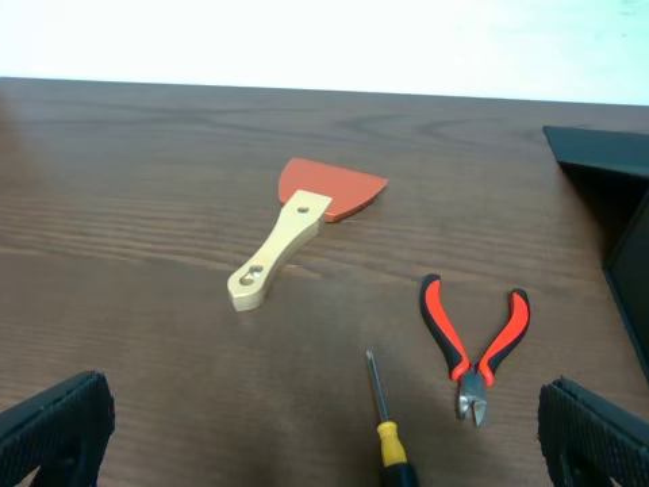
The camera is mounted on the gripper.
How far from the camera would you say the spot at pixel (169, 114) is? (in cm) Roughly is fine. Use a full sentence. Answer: From the lens, the spot at pixel (169, 114) is about 55 cm away.
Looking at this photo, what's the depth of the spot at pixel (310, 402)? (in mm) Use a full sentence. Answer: From the lens, the spot at pixel (310, 402) is about 253 mm away.
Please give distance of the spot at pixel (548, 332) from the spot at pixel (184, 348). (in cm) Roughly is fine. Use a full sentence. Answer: The straight-line distance between the spot at pixel (548, 332) and the spot at pixel (184, 348) is 24 cm.
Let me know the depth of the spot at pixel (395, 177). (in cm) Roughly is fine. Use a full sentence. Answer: The distance between the lens and the spot at pixel (395, 177) is 43 cm.
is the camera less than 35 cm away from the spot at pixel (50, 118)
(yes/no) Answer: no
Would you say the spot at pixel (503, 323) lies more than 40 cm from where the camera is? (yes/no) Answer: no
